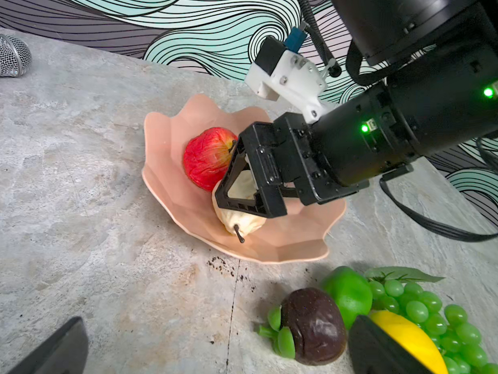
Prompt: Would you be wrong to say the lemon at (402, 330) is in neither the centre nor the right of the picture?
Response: yes

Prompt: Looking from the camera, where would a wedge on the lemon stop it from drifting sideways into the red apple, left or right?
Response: left

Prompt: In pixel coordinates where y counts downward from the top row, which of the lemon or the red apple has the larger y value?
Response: the lemon

